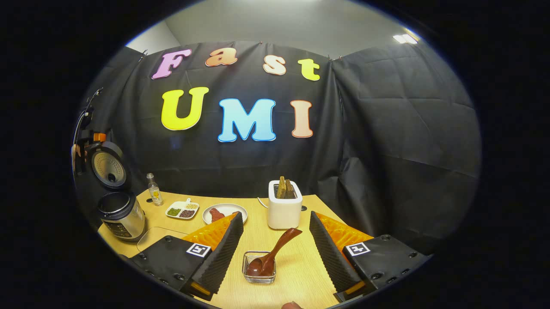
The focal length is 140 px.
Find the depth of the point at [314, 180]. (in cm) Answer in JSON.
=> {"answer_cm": 103.9}
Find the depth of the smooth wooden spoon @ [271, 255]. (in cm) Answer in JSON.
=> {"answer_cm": 23.3}
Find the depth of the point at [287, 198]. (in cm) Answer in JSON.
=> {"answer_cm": 47.2}
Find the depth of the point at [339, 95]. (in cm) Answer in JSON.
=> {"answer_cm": 97.3}
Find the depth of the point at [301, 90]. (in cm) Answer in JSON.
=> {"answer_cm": 94.9}
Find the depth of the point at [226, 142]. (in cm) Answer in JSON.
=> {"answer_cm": 82.9}
